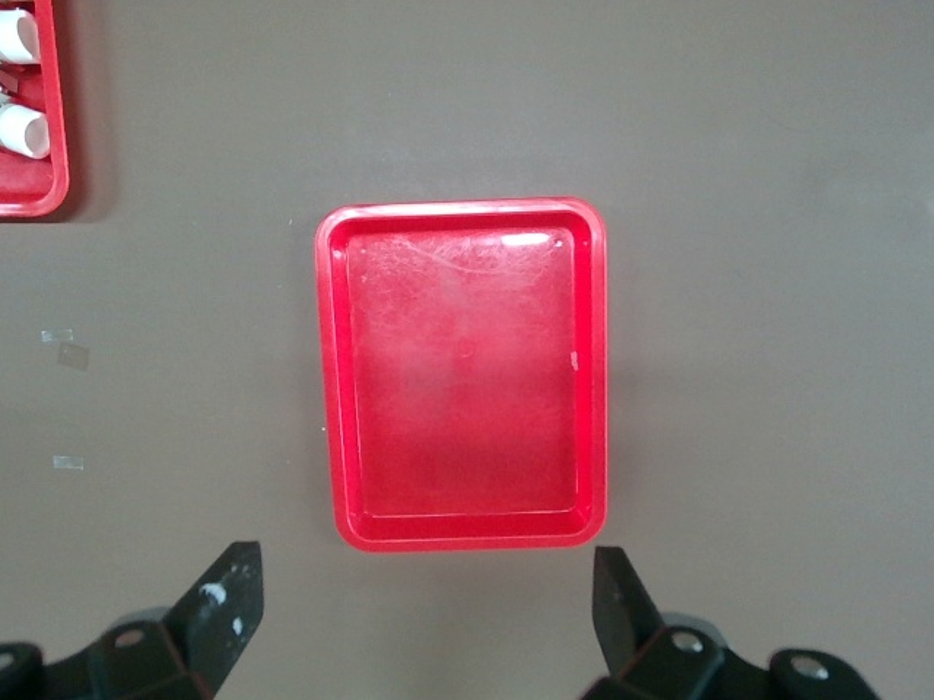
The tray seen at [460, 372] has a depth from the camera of 56.0 cm.
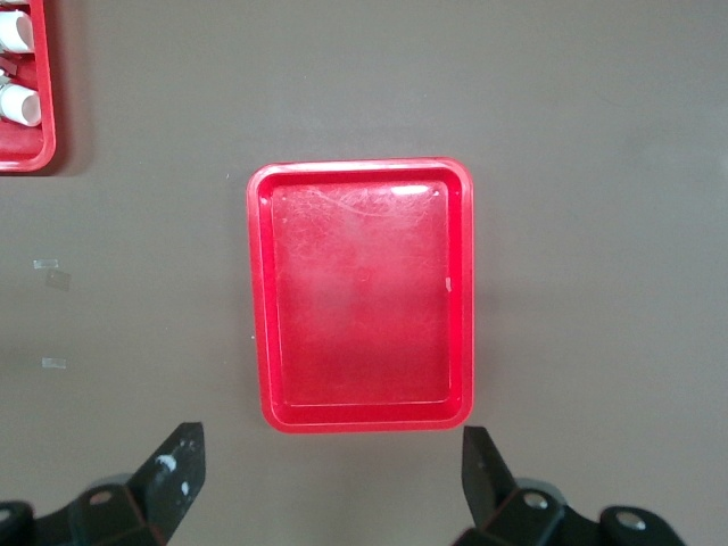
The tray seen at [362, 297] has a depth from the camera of 56.1 cm.
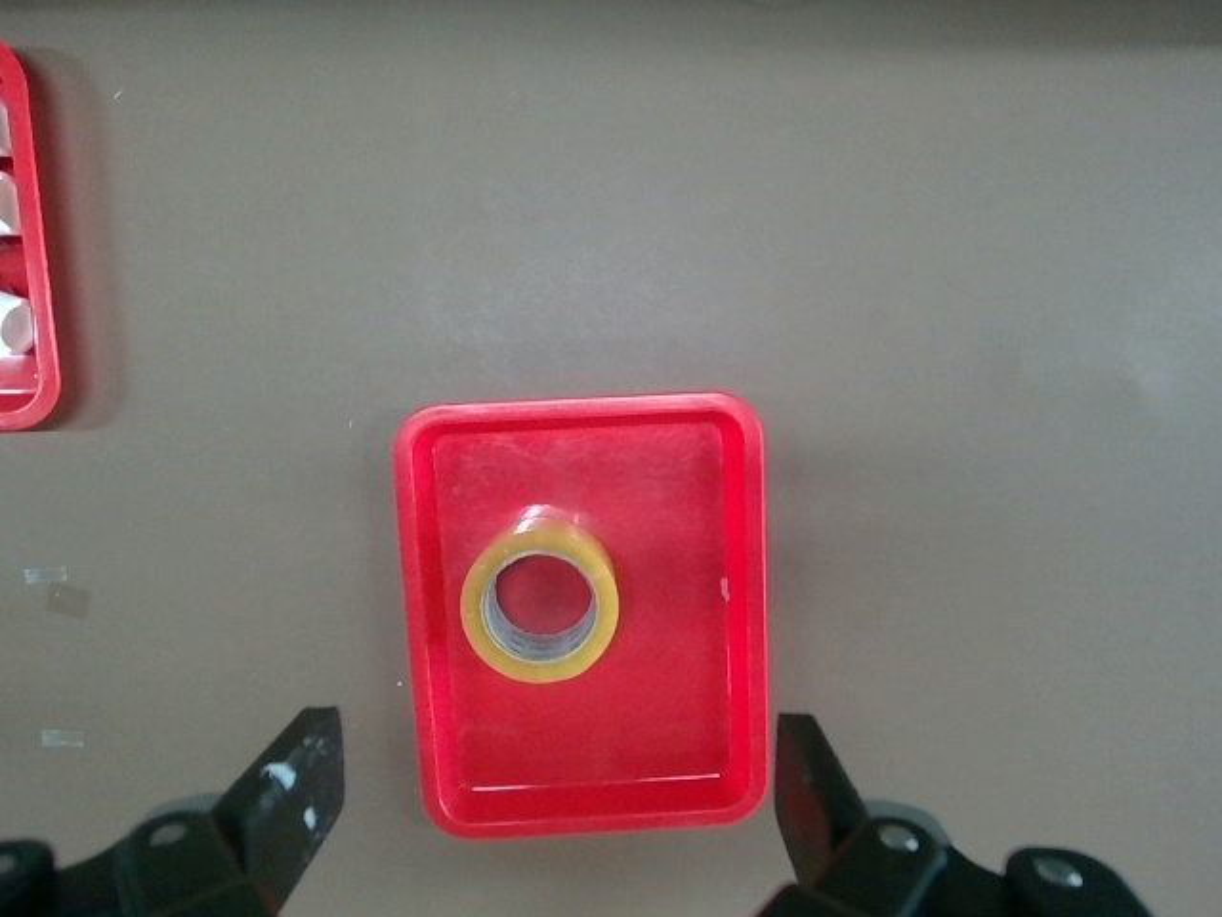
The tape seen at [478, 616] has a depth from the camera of 51.6 cm.
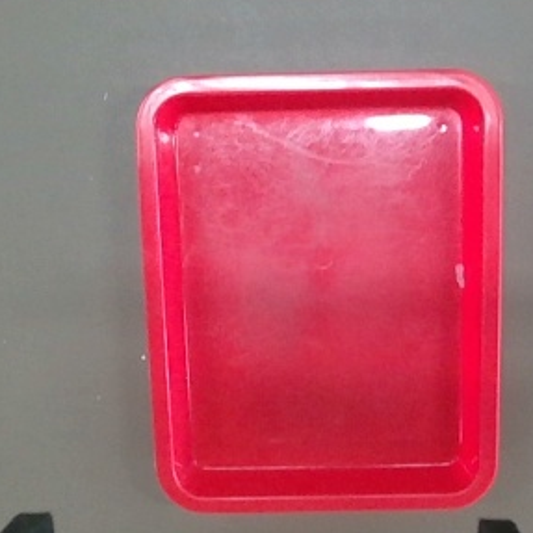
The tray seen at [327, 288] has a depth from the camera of 56.7 cm.
